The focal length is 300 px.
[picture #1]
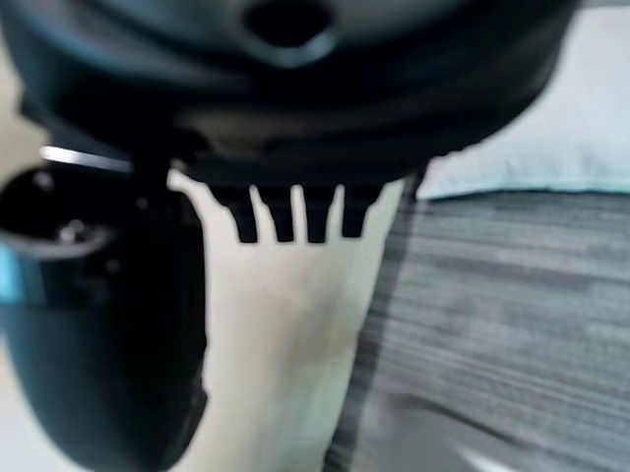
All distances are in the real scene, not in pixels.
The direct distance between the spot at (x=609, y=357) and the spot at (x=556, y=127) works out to 0.372 meters.
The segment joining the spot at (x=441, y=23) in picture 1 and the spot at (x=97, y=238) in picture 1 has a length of 0.073 meters.
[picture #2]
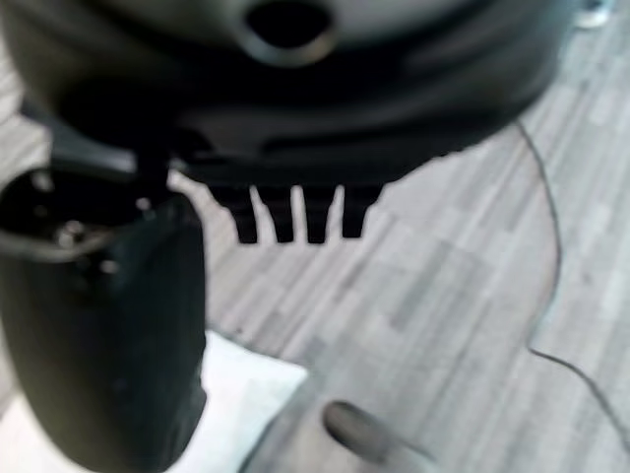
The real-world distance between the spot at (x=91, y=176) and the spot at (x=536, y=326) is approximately 0.648 meters.
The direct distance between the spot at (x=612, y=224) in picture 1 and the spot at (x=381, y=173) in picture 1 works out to 0.641 meters.
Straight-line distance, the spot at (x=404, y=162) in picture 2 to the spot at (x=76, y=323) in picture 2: 0.085 meters.
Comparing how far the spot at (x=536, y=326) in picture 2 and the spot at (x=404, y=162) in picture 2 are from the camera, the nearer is the spot at (x=404, y=162) in picture 2.
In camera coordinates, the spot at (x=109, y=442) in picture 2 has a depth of 0.086 meters.
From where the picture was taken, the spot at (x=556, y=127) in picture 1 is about 0.498 meters away.
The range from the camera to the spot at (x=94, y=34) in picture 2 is 0.044 meters.
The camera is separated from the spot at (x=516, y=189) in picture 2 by 0.628 meters.
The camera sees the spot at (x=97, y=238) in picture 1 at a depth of 0.062 meters.
